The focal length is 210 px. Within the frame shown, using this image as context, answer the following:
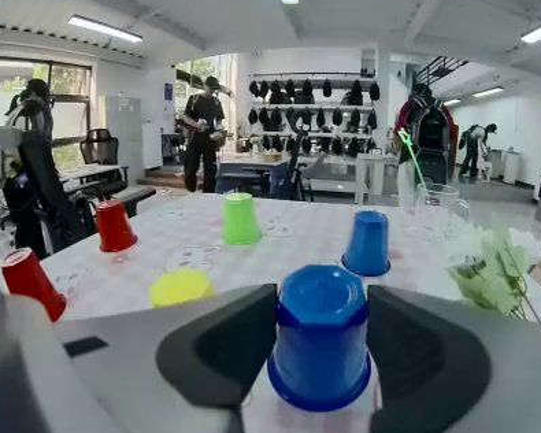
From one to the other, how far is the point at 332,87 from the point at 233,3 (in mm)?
1908

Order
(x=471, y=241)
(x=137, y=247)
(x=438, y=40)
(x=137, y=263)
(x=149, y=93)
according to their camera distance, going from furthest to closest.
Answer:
(x=149, y=93) → (x=438, y=40) → (x=137, y=247) → (x=137, y=263) → (x=471, y=241)

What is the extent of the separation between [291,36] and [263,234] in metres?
3.96

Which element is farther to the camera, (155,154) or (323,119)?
(155,154)

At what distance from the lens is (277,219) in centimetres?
46.4

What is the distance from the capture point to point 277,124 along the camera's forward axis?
9.910 ft

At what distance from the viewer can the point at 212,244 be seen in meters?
0.37

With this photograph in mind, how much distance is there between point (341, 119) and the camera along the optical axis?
259.8 centimetres

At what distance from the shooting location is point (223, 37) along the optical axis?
311.8 centimetres

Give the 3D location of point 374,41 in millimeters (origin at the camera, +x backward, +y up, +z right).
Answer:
(-2380, 2883, 1592)

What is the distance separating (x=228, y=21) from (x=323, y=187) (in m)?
3.21

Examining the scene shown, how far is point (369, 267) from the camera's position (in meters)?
0.26

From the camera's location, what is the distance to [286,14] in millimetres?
2104

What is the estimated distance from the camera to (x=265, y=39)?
9.721 feet

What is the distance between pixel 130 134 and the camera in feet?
12.96

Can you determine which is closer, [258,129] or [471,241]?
[471,241]

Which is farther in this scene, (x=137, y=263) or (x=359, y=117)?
(x=359, y=117)

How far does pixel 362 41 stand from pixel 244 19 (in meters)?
1.99

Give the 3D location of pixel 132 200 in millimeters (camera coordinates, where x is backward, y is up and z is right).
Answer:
(-900, 54, -632)

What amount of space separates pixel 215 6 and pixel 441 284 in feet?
12.22

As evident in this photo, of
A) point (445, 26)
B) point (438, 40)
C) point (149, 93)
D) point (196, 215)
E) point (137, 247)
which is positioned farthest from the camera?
point (149, 93)

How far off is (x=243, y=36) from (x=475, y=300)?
14.822ft

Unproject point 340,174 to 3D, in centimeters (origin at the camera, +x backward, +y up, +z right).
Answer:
(-375.8, 79.3, 133.0)
